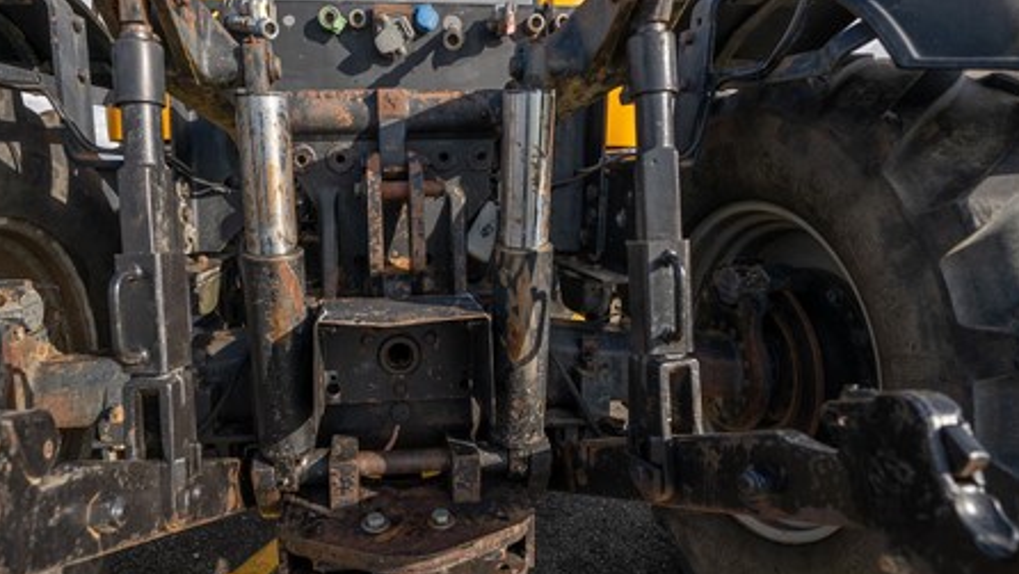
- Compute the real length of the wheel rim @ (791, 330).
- My estimate is 0.77 m.
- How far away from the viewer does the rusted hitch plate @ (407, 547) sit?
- I'd estimate 1.58 m.
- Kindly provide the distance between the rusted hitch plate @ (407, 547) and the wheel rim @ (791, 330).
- It's about 1.01 m.
